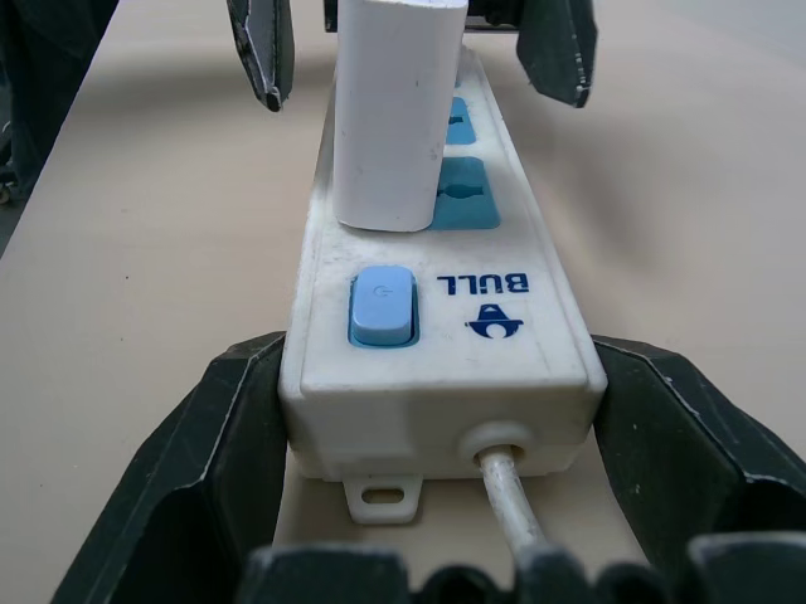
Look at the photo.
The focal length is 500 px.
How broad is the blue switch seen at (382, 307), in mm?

The width across the blue switch seen at (382, 307) works out to 11 mm.

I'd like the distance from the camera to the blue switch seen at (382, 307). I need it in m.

Along the camera's viewing axis, the blue switch seen at (382, 307) is 0.087 m out.

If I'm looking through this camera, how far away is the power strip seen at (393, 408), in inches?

Looking through the camera, the power strip seen at (393, 408) is about 3.2 in away.

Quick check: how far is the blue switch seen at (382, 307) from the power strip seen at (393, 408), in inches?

As the crow flies, the blue switch seen at (382, 307) to the power strip seen at (393, 408) is 0.7 in.

